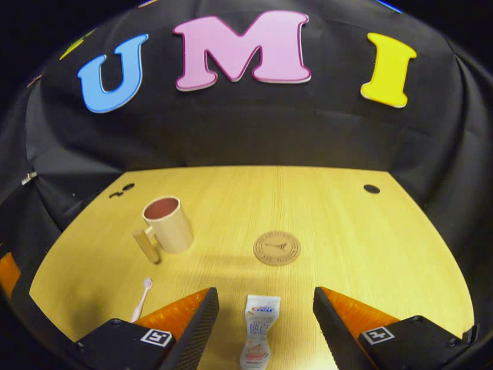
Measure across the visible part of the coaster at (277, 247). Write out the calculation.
Physical span ≈ 9.1 cm
Opposite edges: (253, 248), (300, 248)
Apparent span = 300 - 253 = 47 px
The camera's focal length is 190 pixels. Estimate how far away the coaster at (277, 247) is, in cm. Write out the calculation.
Distance from the camera = focal length × physical span / apparent span = 190 × 9.1 / 47 = 36.8 cm
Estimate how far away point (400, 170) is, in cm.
57.2
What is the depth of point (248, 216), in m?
0.448
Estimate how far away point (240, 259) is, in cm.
33.8
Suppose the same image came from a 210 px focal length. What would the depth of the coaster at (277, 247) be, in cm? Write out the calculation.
Distance from the camera = focal length × physical span / apparent span = 210 × 9.1 / 47 = 40.7 cm
